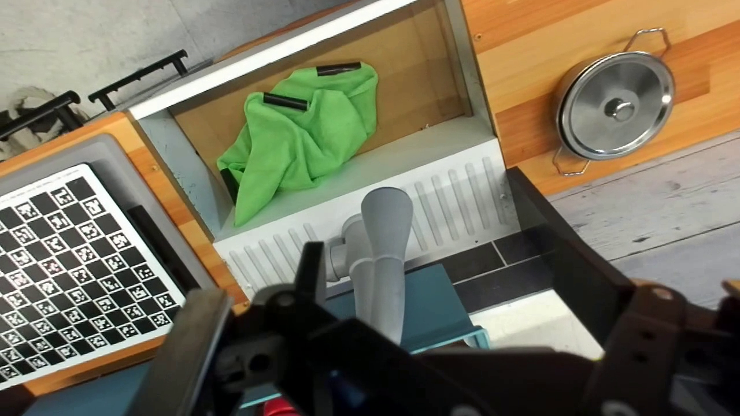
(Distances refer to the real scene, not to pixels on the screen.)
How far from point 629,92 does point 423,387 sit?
1.264ft

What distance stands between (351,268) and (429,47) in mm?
258

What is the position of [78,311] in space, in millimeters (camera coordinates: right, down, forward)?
(-311, 111, 455)

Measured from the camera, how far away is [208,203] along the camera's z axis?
50.7cm

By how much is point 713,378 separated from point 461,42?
1.222 feet

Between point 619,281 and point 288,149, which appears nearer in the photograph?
point 619,281

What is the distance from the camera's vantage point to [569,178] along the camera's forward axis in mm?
443

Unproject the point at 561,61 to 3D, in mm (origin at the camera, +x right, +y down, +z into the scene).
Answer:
(175, -134, 387)

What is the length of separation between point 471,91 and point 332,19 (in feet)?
0.548

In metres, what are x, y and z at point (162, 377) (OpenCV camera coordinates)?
(-0.042, 0.034, 0.086)

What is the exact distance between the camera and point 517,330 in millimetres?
1225

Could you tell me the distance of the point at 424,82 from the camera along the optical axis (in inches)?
19.47

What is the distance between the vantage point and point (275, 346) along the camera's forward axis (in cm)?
11.2

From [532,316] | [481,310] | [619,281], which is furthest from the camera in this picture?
[532,316]

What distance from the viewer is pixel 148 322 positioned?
46.7cm

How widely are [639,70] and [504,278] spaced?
8.56 inches

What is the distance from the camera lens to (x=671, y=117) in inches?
16.20

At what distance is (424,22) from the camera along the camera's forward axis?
17.87 inches

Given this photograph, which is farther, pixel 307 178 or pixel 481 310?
pixel 307 178

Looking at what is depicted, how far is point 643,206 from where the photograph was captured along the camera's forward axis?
1.265ft

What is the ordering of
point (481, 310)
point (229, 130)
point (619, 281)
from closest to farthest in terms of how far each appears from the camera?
point (619, 281) → point (481, 310) → point (229, 130)

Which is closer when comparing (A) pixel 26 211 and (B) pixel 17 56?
(A) pixel 26 211

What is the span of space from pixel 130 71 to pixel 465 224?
835 millimetres
